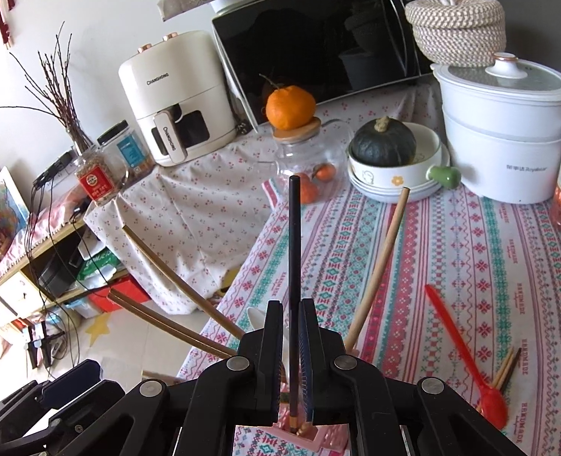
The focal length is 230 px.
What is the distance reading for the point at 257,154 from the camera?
630 mm

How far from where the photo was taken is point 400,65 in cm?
49.2

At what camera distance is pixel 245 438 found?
0.231 m

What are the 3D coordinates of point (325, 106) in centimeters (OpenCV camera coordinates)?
(9.7, -26.5, 56.4)

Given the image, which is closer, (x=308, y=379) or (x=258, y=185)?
(x=308, y=379)

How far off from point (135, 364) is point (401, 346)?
847 millimetres

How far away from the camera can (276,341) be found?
0.300 ft

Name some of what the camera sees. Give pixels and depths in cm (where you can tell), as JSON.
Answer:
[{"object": "white cooker", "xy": [504, 129], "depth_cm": 24.7}, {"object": "glass jar", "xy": [308, 159]}, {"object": "red spoon", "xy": [462, 348], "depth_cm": 22.0}, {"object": "bowl", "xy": [394, 174], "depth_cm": 36.4}, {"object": "holder", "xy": [328, 441]}, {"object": "upright black chopstick", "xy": [294, 242]}]

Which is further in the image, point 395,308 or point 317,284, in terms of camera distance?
point 317,284

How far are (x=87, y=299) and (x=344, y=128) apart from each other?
110.6 centimetres

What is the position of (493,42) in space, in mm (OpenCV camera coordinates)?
(303, -271, 245)

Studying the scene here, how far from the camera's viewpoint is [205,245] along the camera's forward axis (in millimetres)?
738

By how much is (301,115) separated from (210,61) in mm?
307

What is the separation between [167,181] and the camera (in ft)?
2.090

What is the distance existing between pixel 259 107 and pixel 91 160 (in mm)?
462

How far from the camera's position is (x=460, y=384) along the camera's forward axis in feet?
0.642

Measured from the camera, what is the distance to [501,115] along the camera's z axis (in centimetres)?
23.8

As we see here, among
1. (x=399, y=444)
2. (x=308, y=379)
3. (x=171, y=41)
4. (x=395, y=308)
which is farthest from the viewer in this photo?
(x=171, y=41)
